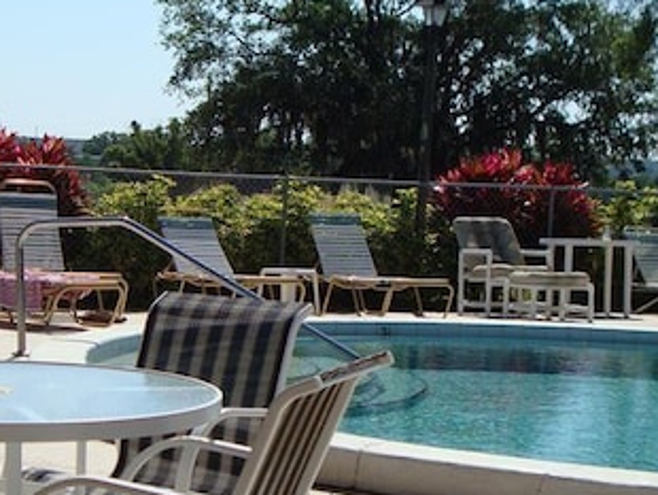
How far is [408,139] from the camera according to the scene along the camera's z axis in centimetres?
3446

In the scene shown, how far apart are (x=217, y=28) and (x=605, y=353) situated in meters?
27.9

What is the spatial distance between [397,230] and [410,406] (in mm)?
5545

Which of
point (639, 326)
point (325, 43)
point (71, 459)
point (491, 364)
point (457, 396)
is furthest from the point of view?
point (325, 43)

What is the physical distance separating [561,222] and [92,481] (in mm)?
11498

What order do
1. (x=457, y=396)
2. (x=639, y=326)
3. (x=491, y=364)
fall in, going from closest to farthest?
(x=457, y=396) < (x=491, y=364) < (x=639, y=326)

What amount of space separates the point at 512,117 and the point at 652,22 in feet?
27.6

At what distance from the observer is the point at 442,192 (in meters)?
13.0

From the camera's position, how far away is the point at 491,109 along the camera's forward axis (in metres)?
35.8

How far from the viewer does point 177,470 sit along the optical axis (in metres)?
3.03

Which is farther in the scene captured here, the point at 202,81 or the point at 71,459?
the point at 202,81

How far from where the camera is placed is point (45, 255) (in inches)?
390

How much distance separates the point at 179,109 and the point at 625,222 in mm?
24637

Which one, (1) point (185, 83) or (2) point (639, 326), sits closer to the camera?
(2) point (639, 326)

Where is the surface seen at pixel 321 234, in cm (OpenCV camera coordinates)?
(-7, -12, 1165)

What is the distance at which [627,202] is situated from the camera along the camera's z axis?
1384 cm

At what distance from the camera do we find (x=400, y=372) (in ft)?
29.0

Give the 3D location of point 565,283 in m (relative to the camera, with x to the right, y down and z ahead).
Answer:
(2.07, 0.32, 11.24)

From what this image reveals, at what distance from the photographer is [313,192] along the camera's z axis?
12.5 m

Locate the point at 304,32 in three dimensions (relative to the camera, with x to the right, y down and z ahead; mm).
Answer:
(-698, -5958, 35392)

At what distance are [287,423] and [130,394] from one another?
67 centimetres

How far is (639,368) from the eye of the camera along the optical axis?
9342mm
